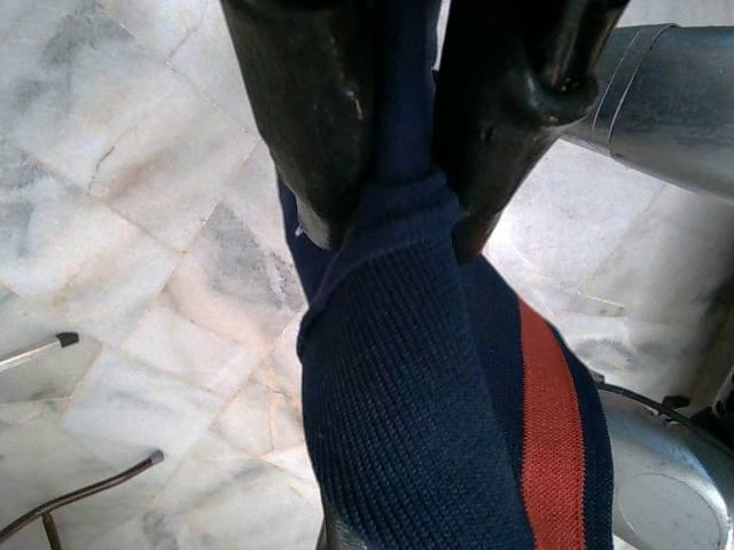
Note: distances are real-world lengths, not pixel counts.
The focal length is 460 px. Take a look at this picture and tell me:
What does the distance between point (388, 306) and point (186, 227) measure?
86.4cm

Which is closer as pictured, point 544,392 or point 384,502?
point 384,502

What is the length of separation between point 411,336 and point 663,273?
3.514 feet

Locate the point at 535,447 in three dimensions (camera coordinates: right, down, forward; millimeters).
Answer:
(37, 36, 100)

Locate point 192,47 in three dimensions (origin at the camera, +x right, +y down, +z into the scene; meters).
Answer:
(-0.282, -0.379, 0.737)

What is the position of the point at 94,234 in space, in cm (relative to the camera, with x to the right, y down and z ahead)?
(-50.1, -8.8, 84.1)

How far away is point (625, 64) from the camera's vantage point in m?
0.293

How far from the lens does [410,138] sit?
0.205 ft

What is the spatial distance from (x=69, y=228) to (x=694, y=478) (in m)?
0.951

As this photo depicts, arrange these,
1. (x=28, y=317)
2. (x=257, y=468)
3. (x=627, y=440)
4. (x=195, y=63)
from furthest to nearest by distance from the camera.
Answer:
(x=257, y=468), (x=28, y=317), (x=195, y=63), (x=627, y=440)

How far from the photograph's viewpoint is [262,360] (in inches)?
39.35

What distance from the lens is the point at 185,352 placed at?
96.2 cm

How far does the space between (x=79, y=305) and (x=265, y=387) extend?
0.408 metres

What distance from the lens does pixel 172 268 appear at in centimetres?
87.9

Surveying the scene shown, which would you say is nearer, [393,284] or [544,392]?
[393,284]

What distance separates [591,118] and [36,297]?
0.979 metres

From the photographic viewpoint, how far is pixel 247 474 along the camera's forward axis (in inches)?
44.41

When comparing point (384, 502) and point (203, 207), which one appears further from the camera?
point (203, 207)

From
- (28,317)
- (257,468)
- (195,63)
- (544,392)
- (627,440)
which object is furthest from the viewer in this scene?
(257,468)

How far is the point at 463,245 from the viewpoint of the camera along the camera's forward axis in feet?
0.284

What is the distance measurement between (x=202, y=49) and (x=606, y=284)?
87.9 cm

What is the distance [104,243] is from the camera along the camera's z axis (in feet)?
2.785

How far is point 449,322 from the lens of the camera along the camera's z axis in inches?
2.50
